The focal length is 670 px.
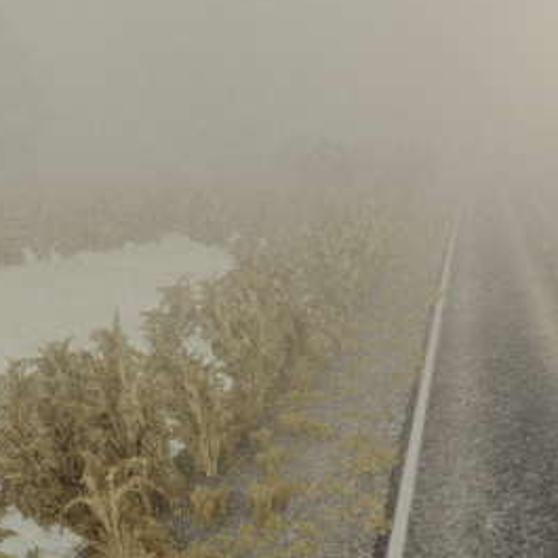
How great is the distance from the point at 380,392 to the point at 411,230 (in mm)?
18672

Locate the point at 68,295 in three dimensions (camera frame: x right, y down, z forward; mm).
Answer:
(-6477, 738, 23752)

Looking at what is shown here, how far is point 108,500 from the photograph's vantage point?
704 cm

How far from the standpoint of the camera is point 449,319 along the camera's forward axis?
15849 millimetres

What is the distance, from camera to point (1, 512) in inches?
343

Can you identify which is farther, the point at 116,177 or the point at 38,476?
the point at 116,177

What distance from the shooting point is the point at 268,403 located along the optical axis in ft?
38.8

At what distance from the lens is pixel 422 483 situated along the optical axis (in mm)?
8376

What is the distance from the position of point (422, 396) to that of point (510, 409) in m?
1.60

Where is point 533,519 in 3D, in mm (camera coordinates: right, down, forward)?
(2950, 2802, 7187)

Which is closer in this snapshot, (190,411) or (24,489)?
(24,489)

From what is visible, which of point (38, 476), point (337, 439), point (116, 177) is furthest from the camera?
point (116, 177)

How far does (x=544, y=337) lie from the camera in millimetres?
13746

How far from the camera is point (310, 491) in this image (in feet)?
28.7

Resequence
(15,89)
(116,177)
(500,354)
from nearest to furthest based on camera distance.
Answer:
(500,354)
(15,89)
(116,177)

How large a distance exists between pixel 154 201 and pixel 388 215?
11328 millimetres

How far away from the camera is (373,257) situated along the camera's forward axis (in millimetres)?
19330

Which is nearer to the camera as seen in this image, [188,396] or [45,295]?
[188,396]

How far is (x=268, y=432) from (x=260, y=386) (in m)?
1.37

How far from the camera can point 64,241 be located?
27.1 m

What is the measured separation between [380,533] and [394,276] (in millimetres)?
14201
